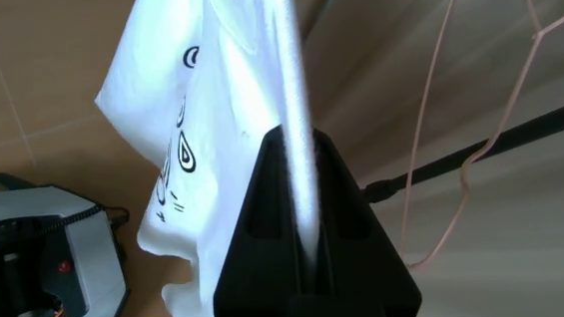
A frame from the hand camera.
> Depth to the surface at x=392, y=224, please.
Looks like 878 mm.
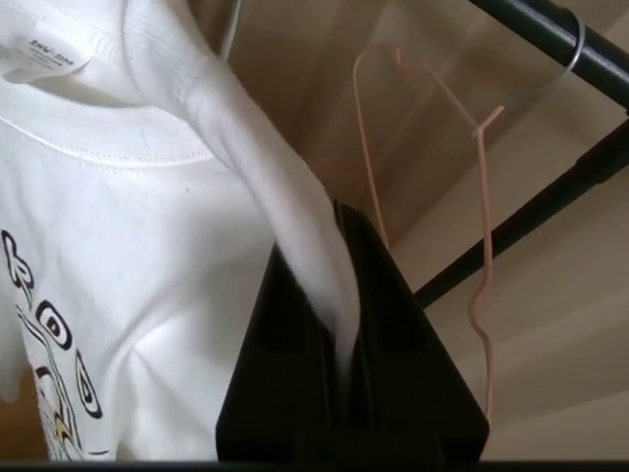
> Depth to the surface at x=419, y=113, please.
Looks like 549 mm.
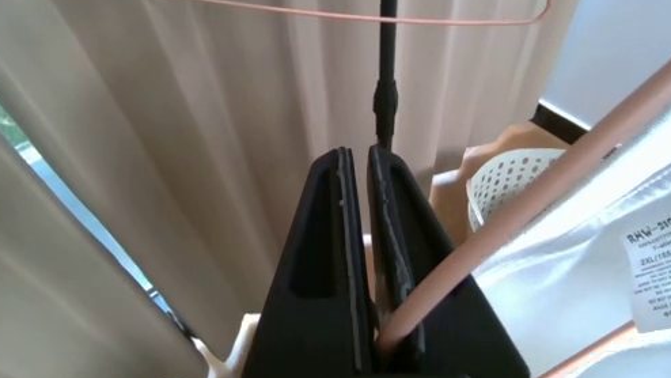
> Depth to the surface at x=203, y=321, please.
Looks like 1007 mm.
